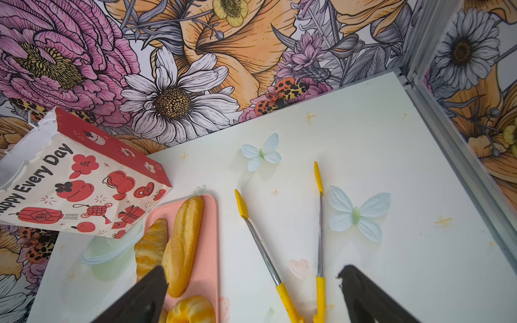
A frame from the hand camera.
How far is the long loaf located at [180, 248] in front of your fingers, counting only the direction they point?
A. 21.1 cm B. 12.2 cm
A
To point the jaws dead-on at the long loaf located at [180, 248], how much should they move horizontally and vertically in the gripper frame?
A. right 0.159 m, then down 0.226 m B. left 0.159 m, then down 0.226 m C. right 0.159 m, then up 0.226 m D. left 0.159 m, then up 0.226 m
B
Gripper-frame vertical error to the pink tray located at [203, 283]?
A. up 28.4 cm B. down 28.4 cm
B
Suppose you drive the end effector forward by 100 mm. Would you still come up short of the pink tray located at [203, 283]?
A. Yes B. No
A
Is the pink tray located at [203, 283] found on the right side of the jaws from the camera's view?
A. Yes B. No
B
